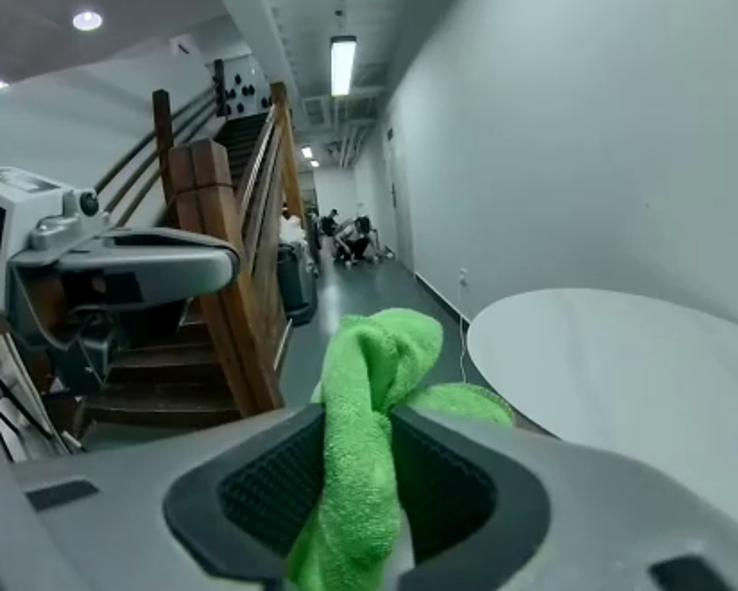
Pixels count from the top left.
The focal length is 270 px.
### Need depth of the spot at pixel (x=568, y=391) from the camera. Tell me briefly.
Maybe 35.9 cm.

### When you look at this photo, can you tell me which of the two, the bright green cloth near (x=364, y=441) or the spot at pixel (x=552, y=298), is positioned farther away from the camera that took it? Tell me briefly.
the spot at pixel (x=552, y=298)

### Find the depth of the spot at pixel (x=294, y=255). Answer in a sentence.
That's 226.8 cm.

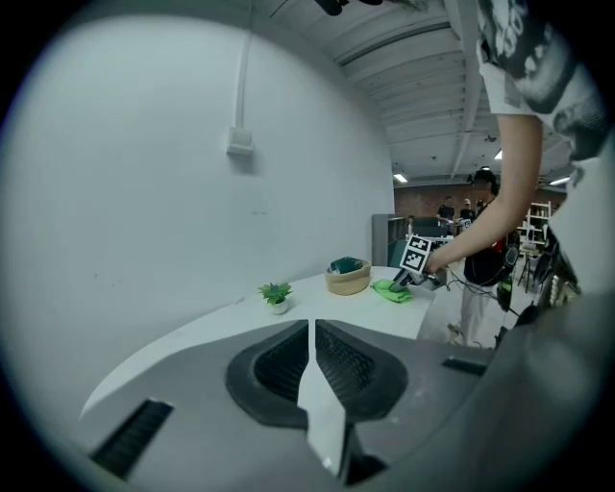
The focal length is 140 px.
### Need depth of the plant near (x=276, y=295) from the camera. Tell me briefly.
Maybe 41.3 cm.

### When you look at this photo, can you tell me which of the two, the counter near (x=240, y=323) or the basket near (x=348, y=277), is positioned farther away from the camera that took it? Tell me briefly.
the basket

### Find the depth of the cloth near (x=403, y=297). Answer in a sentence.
That's 42.3 cm.

